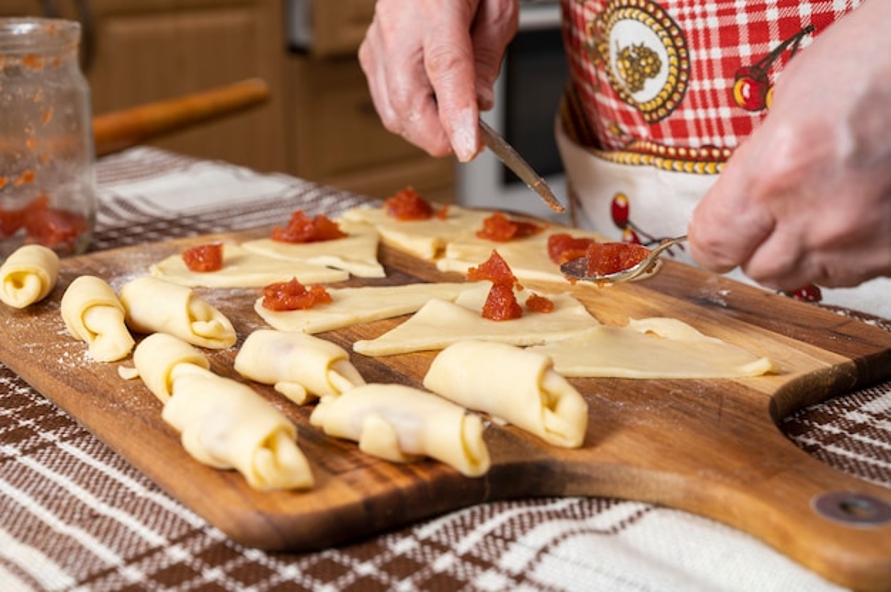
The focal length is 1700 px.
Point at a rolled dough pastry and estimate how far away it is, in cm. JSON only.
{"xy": [473, 325], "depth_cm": 77.3}
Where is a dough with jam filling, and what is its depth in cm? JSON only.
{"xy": [406, 426], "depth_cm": 64.0}
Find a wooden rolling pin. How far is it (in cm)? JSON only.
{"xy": [172, 114], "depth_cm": 103.5}
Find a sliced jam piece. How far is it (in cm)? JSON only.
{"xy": [293, 296], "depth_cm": 80.4}
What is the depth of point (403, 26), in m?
0.912
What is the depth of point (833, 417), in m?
0.715
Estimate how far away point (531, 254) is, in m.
0.894
